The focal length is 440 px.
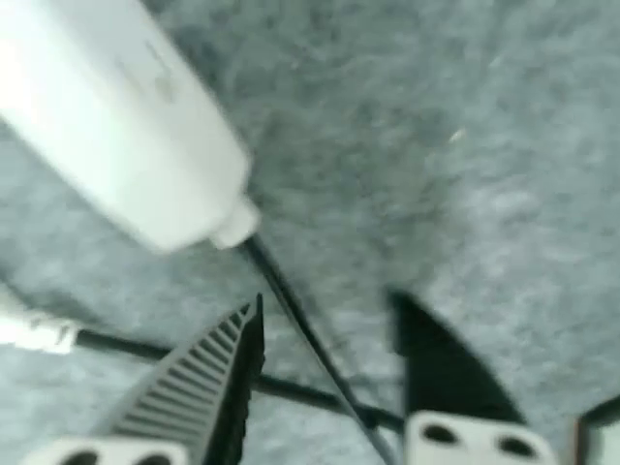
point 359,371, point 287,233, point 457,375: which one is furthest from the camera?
point 359,371

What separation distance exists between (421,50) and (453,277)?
6.0 cm

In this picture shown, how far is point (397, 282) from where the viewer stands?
0.401 ft

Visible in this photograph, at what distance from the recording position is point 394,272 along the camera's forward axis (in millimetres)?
121

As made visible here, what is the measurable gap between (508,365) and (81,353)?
13.1 centimetres

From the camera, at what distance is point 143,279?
12.0 centimetres

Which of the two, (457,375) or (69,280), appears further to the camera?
(69,280)

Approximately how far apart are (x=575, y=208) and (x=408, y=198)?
1.70 inches

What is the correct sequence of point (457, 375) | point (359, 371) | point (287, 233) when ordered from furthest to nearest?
point (359, 371), point (287, 233), point (457, 375)

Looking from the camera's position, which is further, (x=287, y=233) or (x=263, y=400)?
(x=263, y=400)

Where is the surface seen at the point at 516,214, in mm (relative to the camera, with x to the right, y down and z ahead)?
(54, -5, 113)

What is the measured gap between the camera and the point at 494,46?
0.309 ft

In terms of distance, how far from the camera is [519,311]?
0.127 meters

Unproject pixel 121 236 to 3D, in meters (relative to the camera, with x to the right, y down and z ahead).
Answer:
(-0.048, 0.001, 0.114)

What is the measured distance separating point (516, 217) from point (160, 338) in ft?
0.344

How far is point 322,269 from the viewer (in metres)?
0.120

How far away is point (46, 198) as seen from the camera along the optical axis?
0.107 metres

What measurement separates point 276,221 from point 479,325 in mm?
68

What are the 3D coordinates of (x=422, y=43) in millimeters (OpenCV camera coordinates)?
(24, -41, 94)

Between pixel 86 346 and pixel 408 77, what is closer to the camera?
pixel 408 77

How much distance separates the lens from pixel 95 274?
0.119 meters

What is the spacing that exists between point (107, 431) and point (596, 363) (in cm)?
13.9

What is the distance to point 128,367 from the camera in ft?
0.449
